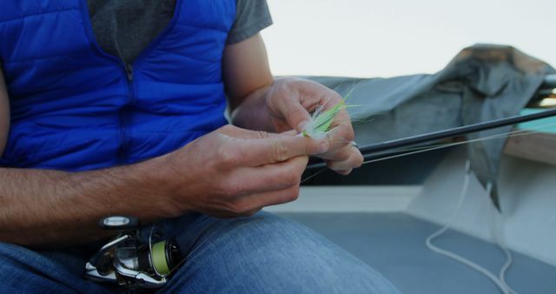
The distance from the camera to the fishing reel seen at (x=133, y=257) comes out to 86.3 centimetres.
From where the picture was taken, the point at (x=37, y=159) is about 93.4 centimetres away.
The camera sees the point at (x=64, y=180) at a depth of 87.4 centimetres.
